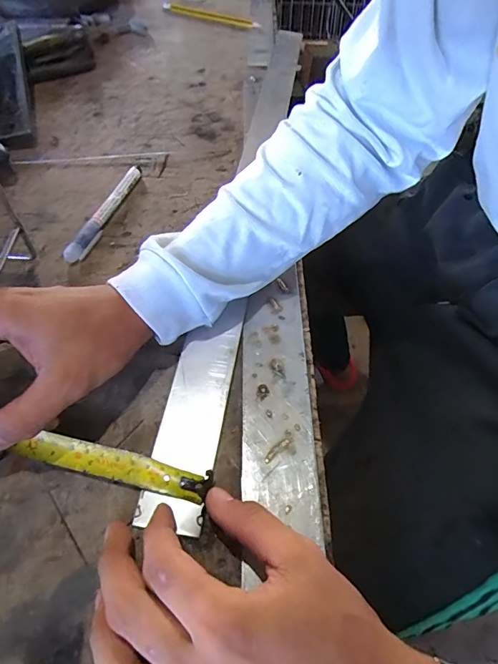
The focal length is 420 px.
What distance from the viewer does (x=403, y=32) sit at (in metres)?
0.264

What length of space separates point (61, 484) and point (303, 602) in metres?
0.159

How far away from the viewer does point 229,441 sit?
278 millimetres

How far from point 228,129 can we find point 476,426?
417 mm

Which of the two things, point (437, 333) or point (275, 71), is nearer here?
point (437, 333)

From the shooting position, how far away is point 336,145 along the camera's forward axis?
29.8cm

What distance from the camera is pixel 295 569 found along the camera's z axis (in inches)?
7.79

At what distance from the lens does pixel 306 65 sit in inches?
30.64

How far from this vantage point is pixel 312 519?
251 mm

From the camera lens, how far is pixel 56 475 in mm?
261

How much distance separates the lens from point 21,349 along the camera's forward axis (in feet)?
0.794

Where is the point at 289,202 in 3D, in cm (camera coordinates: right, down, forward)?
(2.9, -9.2, 30.0)

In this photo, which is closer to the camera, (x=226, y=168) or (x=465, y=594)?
(x=465, y=594)

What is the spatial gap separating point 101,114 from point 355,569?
557 mm

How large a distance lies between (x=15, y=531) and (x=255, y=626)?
0.153 metres

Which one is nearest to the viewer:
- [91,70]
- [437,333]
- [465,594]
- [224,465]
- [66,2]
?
[224,465]

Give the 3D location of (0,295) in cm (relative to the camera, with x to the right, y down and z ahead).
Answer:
(-14.0, -2.0, 23.7)

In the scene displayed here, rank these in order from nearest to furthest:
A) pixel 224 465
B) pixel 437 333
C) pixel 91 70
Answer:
pixel 224 465
pixel 437 333
pixel 91 70

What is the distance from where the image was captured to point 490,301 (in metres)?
0.402

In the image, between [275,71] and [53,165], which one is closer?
[53,165]

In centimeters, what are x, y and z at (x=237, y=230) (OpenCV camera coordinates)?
(-0.8, -7.0, 29.3)

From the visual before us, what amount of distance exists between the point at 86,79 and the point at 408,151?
0.474 m

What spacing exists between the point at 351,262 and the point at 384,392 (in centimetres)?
18.2
